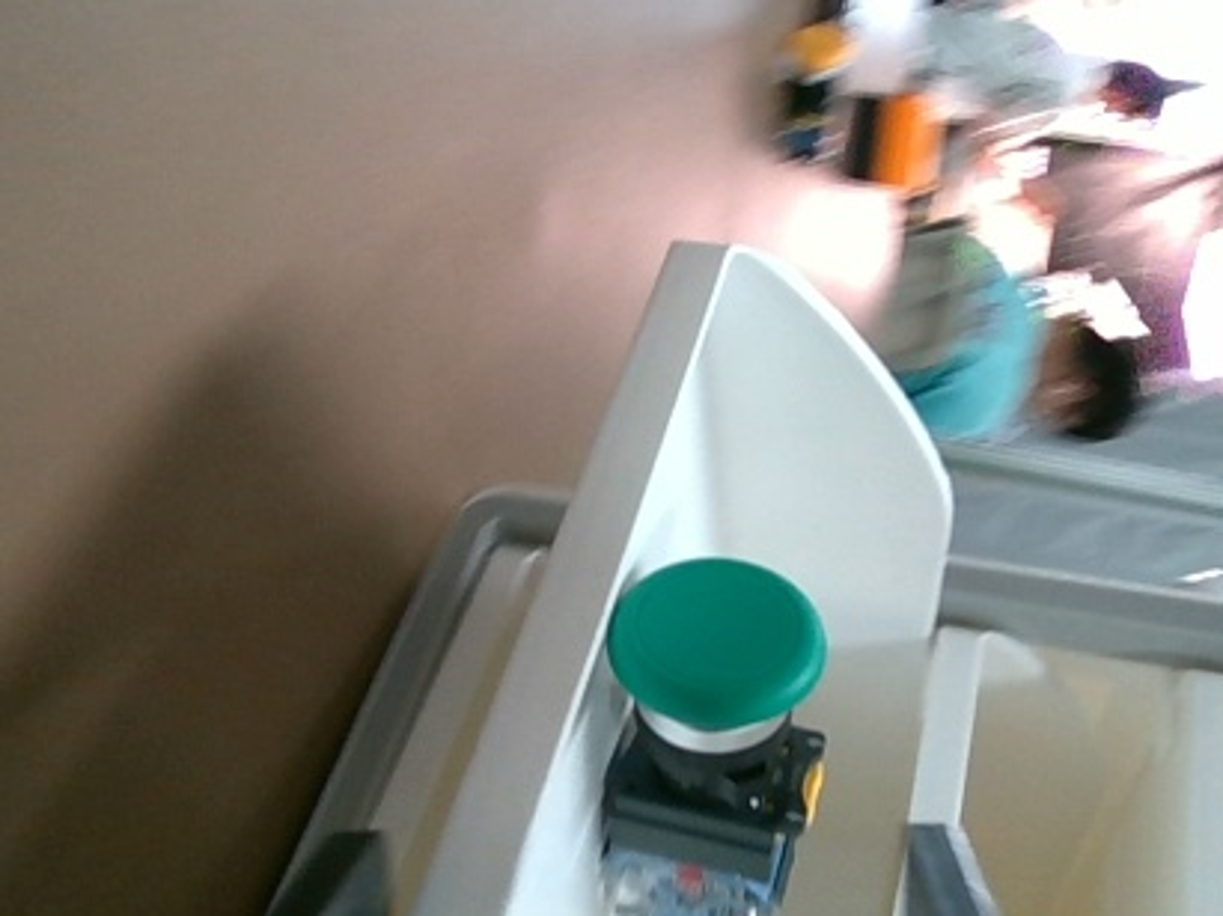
Hey, how wide's the green-capped button seen at [718, 646]? A rough figure will do. Tell me briefly.
=> Close to 3 cm.
